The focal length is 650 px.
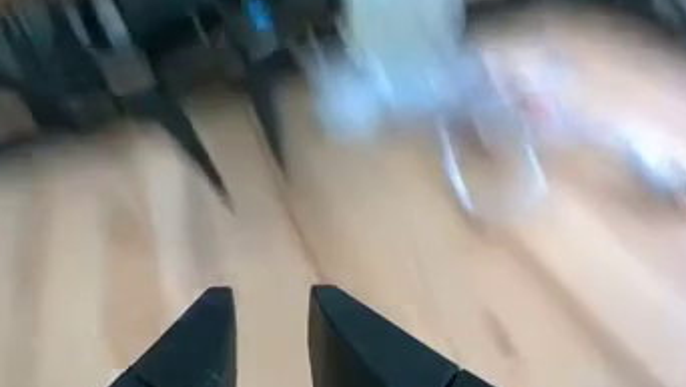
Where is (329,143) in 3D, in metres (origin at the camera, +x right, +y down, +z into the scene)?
(-0.013, -0.041, 0.547)

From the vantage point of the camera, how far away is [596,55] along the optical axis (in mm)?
605

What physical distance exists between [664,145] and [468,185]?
5.11 inches

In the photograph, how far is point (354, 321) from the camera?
9.2 centimetres

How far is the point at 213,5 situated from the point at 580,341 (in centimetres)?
26.0

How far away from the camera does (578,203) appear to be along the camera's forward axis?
17.37 inches

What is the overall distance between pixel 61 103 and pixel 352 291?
374 mm

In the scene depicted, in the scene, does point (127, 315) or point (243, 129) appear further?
point (243, 129)

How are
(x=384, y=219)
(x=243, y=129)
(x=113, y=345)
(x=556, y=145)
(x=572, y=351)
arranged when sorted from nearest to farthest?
(x=572, y=351) < (x=113, y=345) < (x=384, y=219) < (x=556, y=145) < (x=243, y=129)

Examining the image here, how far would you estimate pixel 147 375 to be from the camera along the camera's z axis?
2.77 inches

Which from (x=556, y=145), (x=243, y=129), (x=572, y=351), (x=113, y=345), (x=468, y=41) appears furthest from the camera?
(x=468, y=41)

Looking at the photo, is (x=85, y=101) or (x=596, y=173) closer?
(x=596, y=173)

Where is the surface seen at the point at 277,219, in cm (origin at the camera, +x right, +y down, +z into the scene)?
(-4.7, 1.8, 46.8)

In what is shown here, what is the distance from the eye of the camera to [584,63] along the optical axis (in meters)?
0.595

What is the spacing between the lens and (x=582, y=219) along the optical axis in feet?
1.405

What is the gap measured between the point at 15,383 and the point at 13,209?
0.215 meters

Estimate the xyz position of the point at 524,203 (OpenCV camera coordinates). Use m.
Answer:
(0.113, 0.007, 0.448)

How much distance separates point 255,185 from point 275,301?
13.6 centimetres

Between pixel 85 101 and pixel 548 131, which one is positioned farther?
pixel 85 101

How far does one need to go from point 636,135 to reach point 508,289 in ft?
0.587

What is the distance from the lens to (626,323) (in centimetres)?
35.7

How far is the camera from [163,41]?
1.193 feet

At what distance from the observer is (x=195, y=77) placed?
380 mm
